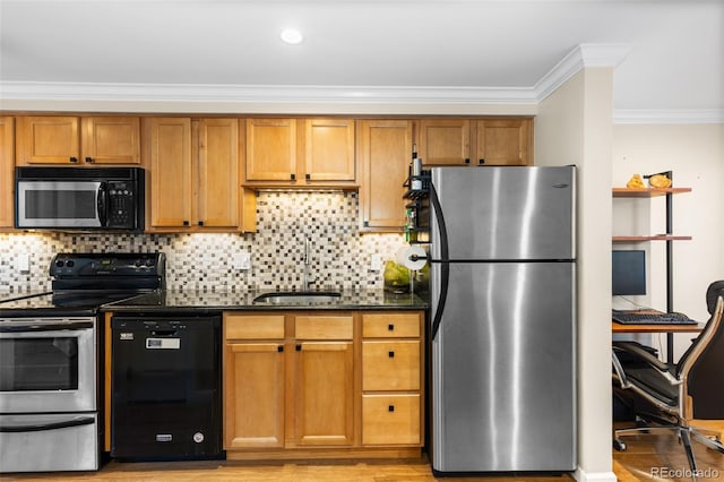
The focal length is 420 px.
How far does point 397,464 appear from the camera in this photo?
2.54 m

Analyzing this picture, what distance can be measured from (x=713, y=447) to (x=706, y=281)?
1.46m

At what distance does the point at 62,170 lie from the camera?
279cm

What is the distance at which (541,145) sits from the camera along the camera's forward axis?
2.84m

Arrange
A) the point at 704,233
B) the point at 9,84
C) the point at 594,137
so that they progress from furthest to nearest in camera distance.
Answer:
the point at 704,233 > the point at 9,84 > the point at 594,137

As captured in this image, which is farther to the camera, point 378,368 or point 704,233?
point 704,233

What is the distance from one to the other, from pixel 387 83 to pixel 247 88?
94cm

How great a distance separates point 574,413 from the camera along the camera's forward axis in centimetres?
233

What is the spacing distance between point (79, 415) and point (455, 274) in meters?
2.31

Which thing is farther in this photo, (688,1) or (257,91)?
(257,91)

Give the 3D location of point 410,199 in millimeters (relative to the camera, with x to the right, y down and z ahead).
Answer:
(332, -285, 2877)

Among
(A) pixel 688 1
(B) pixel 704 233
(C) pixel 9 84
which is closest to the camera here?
(A) pixel 688 1

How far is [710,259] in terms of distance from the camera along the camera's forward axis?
11.3 ft

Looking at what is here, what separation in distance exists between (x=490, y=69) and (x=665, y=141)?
6.41ft

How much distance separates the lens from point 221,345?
250cm

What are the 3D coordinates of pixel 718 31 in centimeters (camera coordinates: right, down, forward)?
(181, -106, 211)

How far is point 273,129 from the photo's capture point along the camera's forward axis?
292 cm

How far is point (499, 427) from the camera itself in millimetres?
2330

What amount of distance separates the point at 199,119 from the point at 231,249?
0.96 metres

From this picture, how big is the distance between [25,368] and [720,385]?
12.8ft

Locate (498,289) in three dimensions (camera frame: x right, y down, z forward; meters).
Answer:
(0.76, 0.27, 2.32)

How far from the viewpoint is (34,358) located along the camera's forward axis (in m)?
2.40

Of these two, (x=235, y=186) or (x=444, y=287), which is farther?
(x=235, y=186)
